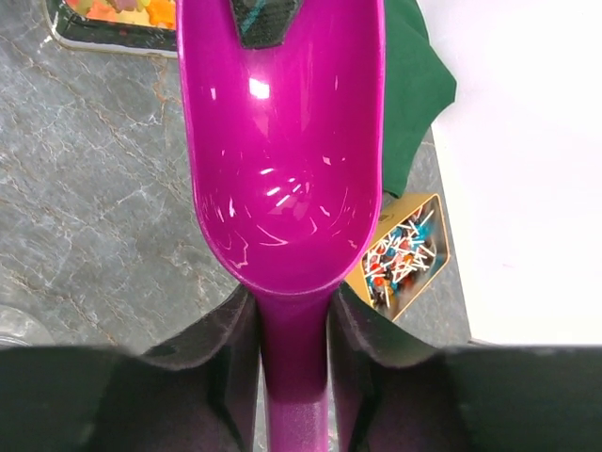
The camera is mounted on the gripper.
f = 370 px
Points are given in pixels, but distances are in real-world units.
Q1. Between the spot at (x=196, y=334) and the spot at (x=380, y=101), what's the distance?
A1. They're about 3 inches apart.

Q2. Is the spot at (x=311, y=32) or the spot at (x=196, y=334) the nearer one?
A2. The spot at (x=196, y=334) sits closer.

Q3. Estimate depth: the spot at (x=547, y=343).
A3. It's about 26 inches away.

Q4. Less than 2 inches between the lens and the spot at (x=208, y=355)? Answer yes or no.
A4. No

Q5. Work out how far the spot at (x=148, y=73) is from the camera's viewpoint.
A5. The camera is 12 inches from the spot at (x=148, y=73).

